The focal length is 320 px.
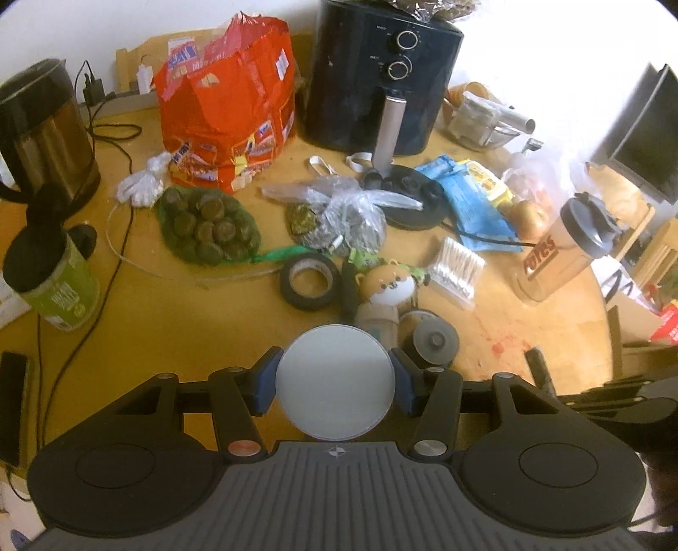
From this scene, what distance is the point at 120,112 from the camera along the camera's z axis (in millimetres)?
522

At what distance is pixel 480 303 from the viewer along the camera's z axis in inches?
15.78

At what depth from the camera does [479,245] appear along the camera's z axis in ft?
1.465

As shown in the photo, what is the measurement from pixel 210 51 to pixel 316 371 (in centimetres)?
45.6

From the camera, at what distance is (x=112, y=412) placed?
0.064m

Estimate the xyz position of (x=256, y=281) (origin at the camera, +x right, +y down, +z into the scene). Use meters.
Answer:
(-0.094, -0.003, 0.364)

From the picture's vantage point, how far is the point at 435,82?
410 mm

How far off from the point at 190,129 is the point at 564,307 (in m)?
0.607

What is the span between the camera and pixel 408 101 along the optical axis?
0.433m

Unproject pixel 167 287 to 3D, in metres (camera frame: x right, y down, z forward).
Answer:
(-0.201, 0.004, 0.341)

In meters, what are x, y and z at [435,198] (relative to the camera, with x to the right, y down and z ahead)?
(0.153, -0.130, 0.456)

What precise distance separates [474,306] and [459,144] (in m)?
0.430

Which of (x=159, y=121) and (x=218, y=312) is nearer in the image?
(x=218, y=312)

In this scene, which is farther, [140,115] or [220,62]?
[140,115]

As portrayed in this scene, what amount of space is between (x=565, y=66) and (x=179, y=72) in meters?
1.035

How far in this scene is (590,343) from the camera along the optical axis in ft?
1.316

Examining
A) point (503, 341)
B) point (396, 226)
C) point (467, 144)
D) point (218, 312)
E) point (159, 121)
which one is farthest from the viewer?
point (467, 144)

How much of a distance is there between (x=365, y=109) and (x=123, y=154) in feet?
1.458

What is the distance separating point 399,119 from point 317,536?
472 millimetres

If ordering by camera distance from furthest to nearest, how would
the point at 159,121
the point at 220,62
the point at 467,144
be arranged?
the point at 467,144 → the point at 159,121 → the point at 220,62

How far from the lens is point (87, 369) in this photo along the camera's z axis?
0.268m

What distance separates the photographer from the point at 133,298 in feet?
1.062

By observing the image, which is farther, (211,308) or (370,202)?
(370,202)
